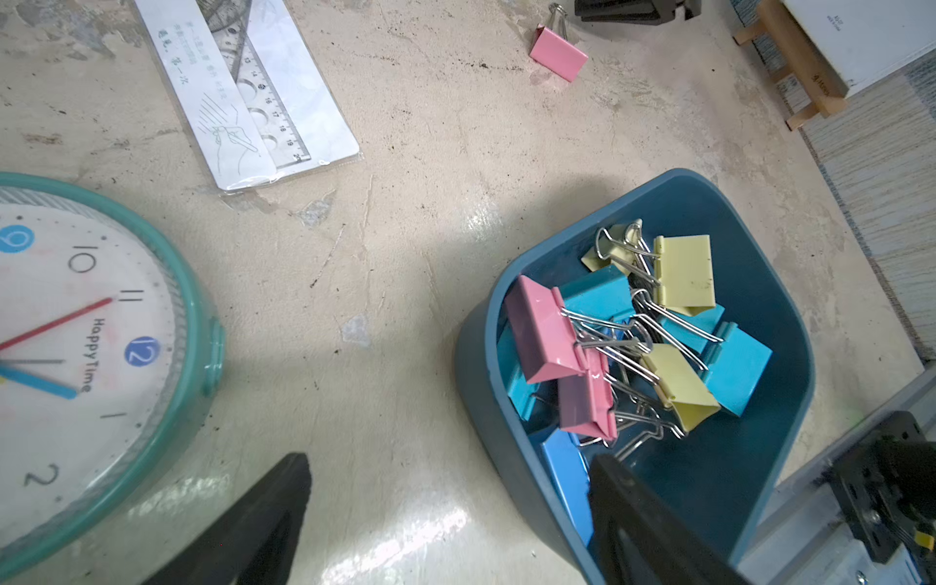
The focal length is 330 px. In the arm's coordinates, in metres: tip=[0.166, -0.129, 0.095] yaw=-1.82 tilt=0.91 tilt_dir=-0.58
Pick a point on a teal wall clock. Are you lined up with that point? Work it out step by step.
Teal wall clock: pixel (76, 355)
Spot straight below the gripper: (399, 451)
Gap right in the picture ~ -0.114 m
Gap up in the picture ~ 0.032 m
Picture right, in the arm's axes = (cos(yaw), sin(yaw)) = (cos(-1.82), sin(-1.82)) = (-0.247, -0.969)
Picture up, in the arm's axes = (-sin(yaw), cos(yaw)) = (0.969, -0.247)
Move = gap right * picture right + gap up * picture up = -0.114 * (-0.247, -0.969) + 0.032 * (0.969, -0.247) = (0.059, 0.103) m
New position = tip + move = (0.166, -0.129) + (0.059, 0.103) = (0.225, -0.026) m
Distance to move = sqrt(0.059**2 + 0.103**2) = 0.119 m
Lined up (within 0.02 m)? 0.119 >= 0.02, so no
